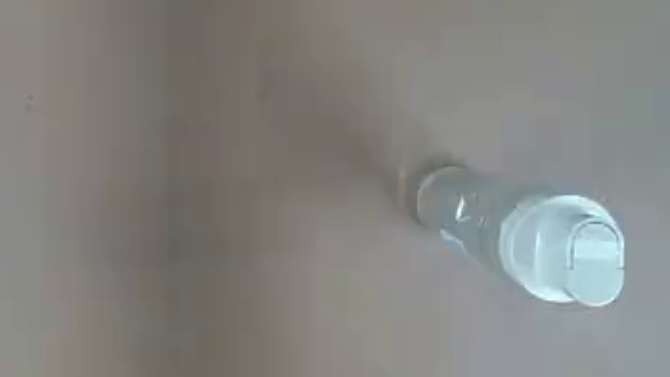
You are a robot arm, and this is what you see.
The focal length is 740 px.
<question>How wide is the white cap near <559, 243> from the gripper's point of view? [mm] Leave out the unit.</question>
<answer>67</answer>
